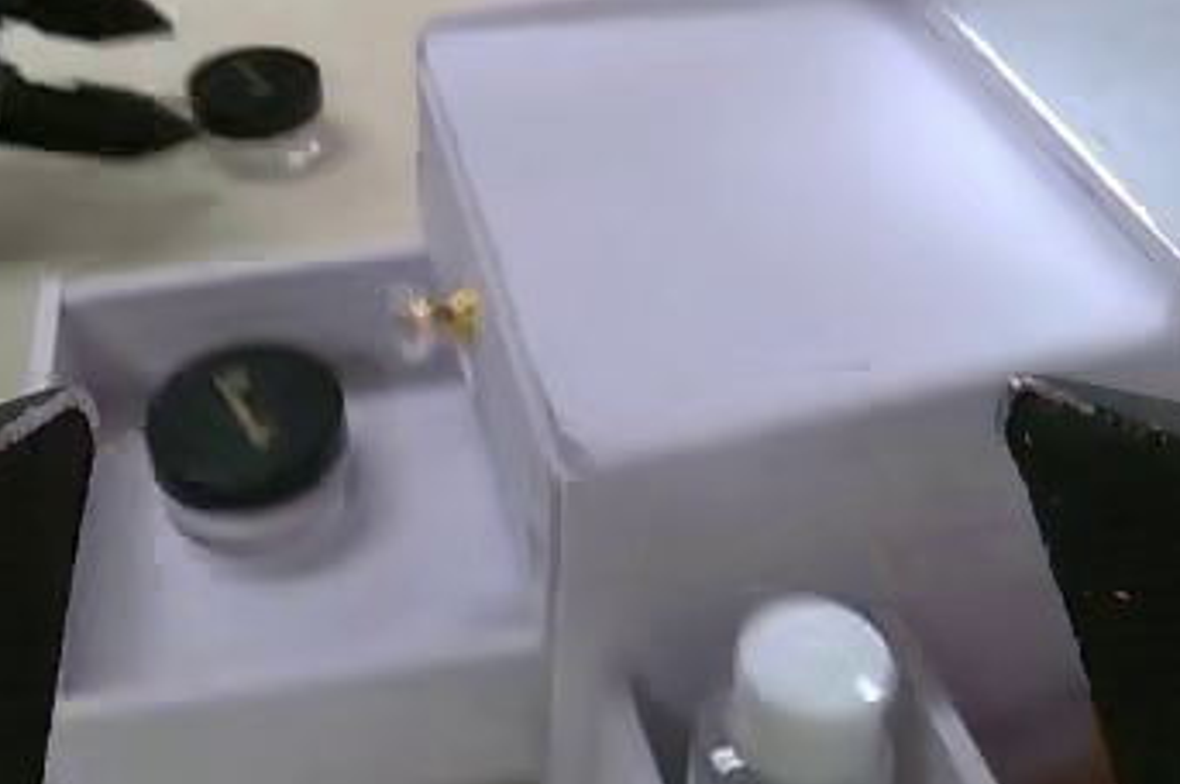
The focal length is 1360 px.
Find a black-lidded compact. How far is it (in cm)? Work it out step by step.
Location: (249, 452)
Edge pixels: (235, 349), (263, 547)
Size in the image = √((263 − 235)² + (547 − 349)²) = 200 px
True size ≈ 5.4 cm
Distance from the camera = focal length × true size / size in the image = 1360 × 5.4 / 200 = 36.7 cm
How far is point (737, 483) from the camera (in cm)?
23.7
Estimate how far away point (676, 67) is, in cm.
33.6
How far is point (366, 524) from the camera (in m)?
0.358
